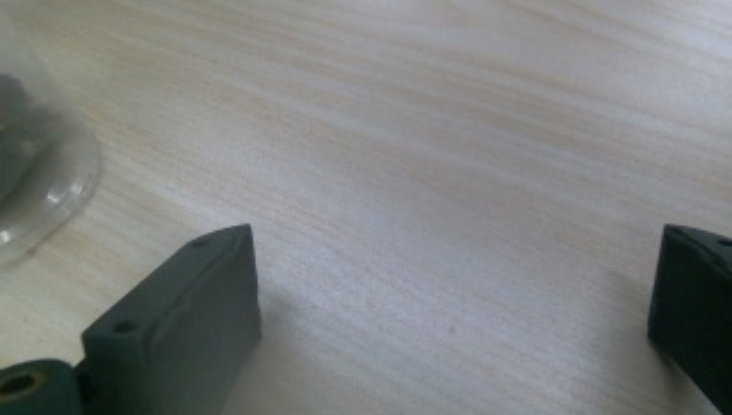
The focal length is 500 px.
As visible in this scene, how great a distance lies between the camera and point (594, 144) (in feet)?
0.420

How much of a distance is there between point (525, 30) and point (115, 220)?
12.7cm

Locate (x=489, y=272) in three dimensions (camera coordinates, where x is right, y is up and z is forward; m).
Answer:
(0.029, -0.015, 0.113)

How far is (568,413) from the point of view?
0.097 meters

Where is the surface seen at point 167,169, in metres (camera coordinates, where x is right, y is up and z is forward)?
(-0.052, 0.010, 0.136)

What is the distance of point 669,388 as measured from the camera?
3.81 inches

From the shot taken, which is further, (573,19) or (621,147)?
(573,19)

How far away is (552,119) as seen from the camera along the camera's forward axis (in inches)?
5.24

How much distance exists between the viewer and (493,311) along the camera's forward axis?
0.109m

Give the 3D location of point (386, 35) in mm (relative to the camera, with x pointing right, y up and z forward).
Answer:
(7, 52, 152)

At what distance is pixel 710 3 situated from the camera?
15.0cm

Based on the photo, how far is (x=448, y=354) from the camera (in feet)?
0.345

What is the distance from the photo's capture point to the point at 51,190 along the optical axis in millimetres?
133

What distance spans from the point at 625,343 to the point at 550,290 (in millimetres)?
19

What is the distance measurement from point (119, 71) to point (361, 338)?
10.9 cm

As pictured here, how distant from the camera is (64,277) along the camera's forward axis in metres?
0.123

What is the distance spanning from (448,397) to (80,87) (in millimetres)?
135

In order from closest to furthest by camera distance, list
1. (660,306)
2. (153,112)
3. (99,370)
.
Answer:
(99,370) < (660,306) < (153,112)

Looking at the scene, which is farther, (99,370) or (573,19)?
(573,19)

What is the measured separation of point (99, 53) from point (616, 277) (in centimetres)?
16.0

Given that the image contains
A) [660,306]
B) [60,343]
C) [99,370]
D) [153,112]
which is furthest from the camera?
[153,112]

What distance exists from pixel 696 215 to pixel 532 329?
53 millimetres

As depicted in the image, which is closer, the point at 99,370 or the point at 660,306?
the point at 99,370
